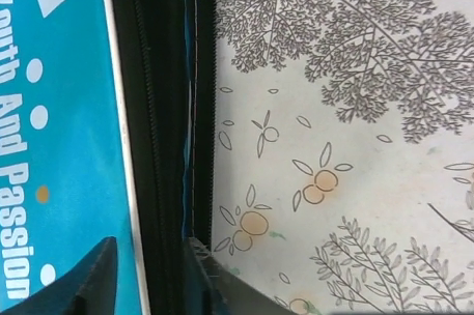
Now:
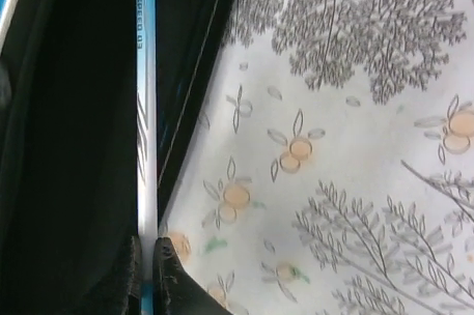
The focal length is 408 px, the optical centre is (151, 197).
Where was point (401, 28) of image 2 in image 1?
[439, 70]
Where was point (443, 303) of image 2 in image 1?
out of view
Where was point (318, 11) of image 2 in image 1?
[356, 44]
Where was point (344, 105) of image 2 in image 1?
[375, 141]
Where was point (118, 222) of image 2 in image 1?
hidden
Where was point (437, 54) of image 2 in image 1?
[473, 99]
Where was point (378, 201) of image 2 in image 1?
[401, 242]
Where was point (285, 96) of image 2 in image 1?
[314, 126]
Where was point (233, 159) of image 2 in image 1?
[254, 185]
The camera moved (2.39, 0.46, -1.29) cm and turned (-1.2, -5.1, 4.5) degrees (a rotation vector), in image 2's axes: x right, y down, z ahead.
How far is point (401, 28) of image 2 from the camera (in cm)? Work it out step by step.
Same point in image 1: (439, 70)
Lens distortion: too large to triangulate
Depth ~ 16.1 cm
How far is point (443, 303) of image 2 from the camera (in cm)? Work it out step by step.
Same point in image 1: out of view, so can't triangulate
Depth ~ 16.6 cm
